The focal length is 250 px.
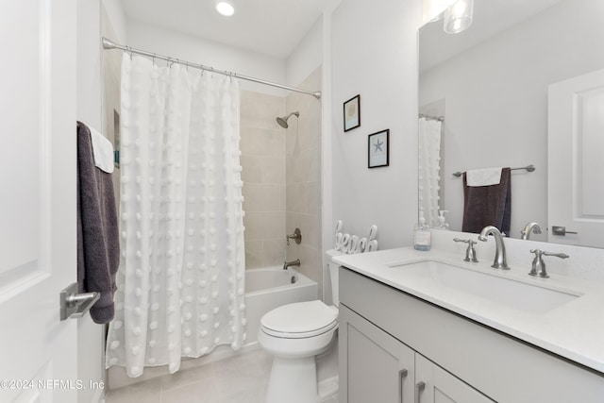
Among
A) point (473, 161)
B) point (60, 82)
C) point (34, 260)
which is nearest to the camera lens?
point (34, 260)

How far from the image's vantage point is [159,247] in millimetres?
1538

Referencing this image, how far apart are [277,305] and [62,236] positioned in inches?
64.2

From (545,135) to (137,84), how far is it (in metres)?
2.02

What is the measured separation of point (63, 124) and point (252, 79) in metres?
1.46

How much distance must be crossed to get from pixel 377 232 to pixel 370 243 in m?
0.10

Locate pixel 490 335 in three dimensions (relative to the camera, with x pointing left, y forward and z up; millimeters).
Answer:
(-435, 574, -310)

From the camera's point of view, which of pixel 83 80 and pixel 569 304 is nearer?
pixel 569 304

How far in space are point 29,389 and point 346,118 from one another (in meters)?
1.88

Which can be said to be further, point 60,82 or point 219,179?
point 219,179

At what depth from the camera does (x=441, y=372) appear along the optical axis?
0.68 m

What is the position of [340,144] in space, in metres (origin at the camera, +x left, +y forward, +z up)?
(-0.30, 1.95, 0.44)

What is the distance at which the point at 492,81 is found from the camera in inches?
40.9

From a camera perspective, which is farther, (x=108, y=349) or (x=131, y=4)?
(x=131, y=4)

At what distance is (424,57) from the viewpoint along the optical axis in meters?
1.29

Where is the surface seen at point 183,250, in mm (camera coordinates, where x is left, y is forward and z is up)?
(760, 1593, -315)

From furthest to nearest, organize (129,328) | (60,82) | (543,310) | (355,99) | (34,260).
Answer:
(355,99)
(129,328)
(543,310)
(60,82)
(34,260)

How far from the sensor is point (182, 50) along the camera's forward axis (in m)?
2.24

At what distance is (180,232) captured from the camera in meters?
1.56

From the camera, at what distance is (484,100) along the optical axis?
1.07 meters

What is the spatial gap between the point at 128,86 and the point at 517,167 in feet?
6.58

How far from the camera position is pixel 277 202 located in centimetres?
268

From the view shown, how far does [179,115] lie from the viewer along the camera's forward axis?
1.61 m
